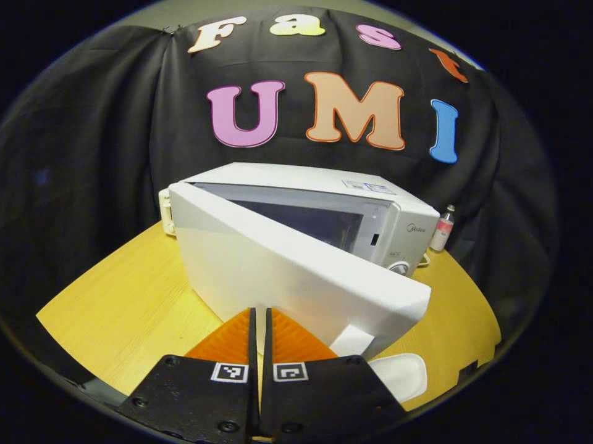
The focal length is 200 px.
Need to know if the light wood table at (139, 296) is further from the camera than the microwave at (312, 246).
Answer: yes
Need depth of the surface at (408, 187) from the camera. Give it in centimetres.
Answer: 64.5 cm.
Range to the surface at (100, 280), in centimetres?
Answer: I'd say 27.2 cm.
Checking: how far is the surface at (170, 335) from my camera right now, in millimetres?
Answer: Roughly 228 mm.
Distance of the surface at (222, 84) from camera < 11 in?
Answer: no
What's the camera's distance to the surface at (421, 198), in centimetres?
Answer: That's 65.5 cm.
